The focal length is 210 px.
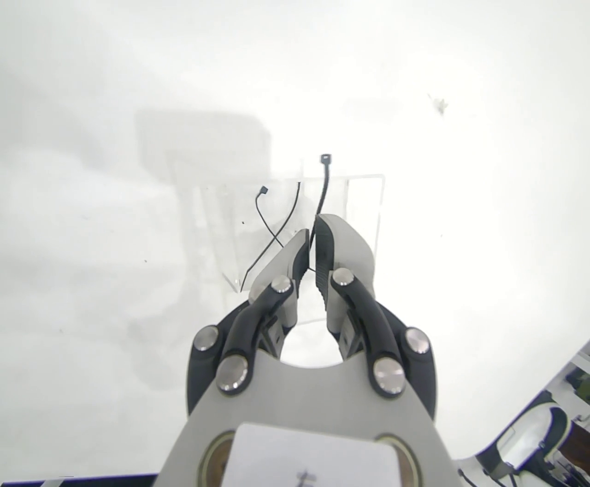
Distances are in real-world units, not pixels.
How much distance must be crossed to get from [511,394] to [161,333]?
50.5 cm

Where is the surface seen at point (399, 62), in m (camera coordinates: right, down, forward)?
(0.056, -0.106, 0.133)

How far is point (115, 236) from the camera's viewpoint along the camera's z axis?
4.96 inches

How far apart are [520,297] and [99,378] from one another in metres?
0.422

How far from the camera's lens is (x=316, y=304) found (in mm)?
180

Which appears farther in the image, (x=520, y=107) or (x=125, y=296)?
(x=520, y=107)

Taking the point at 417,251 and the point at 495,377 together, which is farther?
the point at 495,377

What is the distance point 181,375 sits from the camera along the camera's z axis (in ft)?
0.557

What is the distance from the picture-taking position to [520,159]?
0.181m

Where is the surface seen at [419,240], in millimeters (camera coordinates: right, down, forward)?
(96, 12, 184)

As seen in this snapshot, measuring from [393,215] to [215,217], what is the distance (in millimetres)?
135

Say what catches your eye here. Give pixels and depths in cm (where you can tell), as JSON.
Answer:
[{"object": "tie", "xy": [325, 181]}, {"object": "stand", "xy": [364, 208], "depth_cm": 16.0}]

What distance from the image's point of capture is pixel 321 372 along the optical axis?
0.204 feet

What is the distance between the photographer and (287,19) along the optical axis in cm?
11.3

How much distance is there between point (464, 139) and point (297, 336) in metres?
0.217

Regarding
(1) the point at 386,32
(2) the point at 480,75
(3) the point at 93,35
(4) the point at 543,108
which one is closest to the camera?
(3) the point at 93,35

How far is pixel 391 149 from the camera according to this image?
150mm

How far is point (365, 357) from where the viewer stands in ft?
0.210
